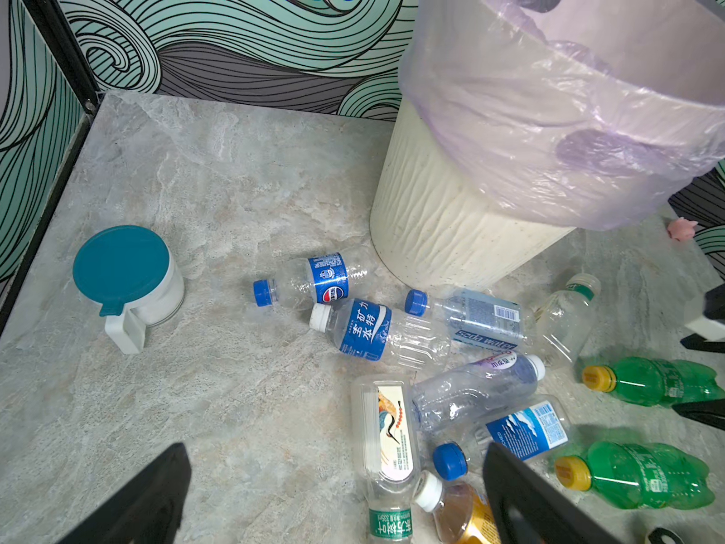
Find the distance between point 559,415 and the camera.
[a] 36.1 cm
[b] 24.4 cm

[a]

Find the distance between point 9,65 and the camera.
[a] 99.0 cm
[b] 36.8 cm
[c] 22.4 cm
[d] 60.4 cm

[b]

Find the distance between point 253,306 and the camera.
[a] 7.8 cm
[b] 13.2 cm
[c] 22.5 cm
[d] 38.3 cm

[d]

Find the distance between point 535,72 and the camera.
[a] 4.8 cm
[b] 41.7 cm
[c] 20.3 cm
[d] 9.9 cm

[c]

